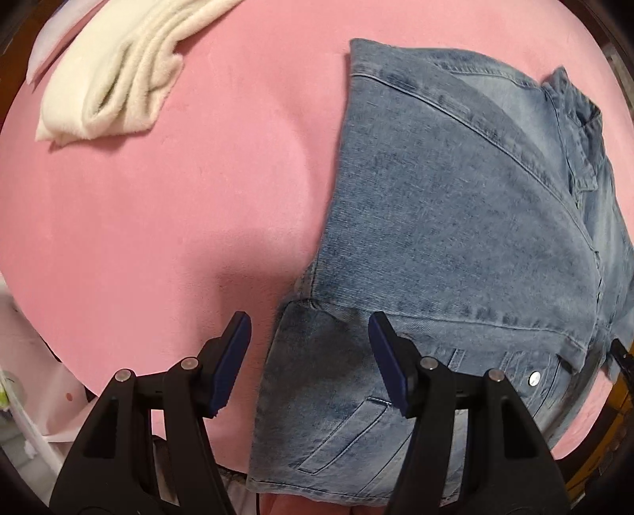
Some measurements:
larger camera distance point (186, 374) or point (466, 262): point (466, 262)
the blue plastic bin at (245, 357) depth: not visible
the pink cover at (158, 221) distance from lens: 17.2 centimetres
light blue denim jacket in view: yes
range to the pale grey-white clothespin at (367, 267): can't see any pale grey-white clothespin
